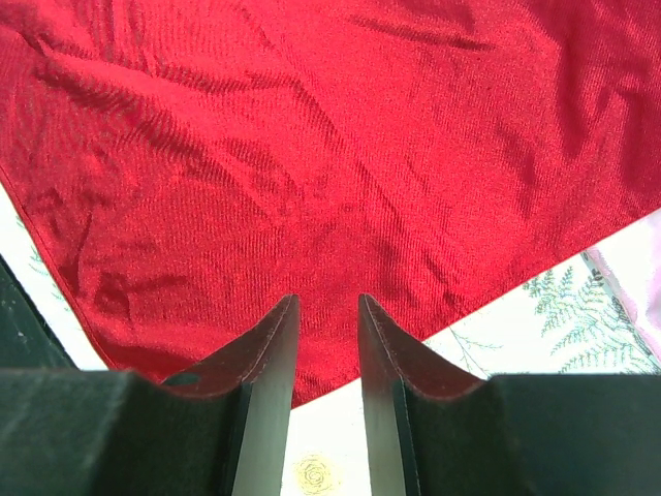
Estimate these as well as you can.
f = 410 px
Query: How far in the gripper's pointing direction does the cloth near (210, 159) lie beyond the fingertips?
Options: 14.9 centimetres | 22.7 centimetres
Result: 14.9 centimetres
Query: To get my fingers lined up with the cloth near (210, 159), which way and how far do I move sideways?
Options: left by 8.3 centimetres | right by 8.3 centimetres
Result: left by 8.3 centimetres
